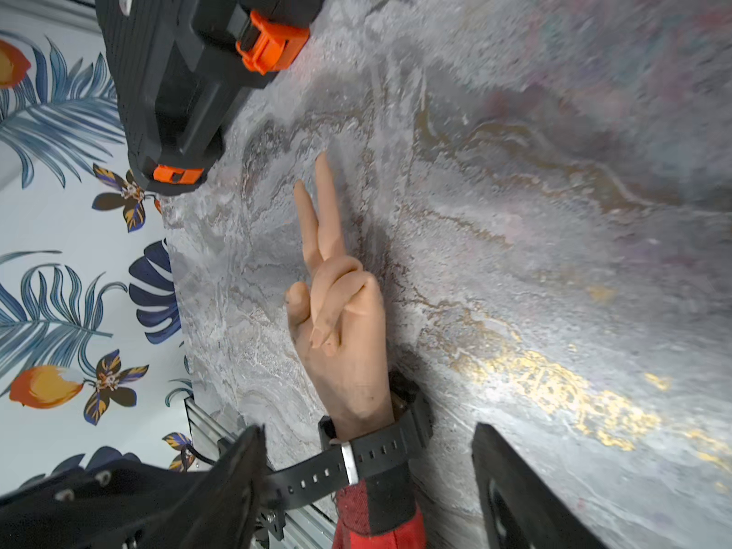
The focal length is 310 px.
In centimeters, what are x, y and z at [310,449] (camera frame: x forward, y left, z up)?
(34.1, 6.0, -17.9)

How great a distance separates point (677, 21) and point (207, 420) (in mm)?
725

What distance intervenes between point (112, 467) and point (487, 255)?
24.8 centimetres

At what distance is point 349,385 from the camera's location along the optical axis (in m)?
0.202

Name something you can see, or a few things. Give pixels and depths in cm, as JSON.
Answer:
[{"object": "silver buckle", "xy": [350, 464], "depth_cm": 18.7}, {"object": "watch", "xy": [388, 452], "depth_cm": 18.9}]

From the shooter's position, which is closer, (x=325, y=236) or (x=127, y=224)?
(x=325, y=236)

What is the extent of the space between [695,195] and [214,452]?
2.335 feet

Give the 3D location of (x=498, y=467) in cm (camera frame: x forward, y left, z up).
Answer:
(7.8, -3.4, -4.5)

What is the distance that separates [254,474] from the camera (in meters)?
0.088

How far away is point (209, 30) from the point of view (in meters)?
0.223

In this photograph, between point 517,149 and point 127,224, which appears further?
point 127,224

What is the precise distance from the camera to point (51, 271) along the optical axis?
55.4 cm

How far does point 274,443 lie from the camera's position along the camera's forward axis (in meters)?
0.402

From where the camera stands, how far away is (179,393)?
27.51 inches

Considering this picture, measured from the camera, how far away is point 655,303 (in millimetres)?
128

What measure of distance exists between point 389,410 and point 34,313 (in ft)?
2.203

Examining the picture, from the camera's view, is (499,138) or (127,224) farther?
(127,224)

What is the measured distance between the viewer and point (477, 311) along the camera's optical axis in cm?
18.3
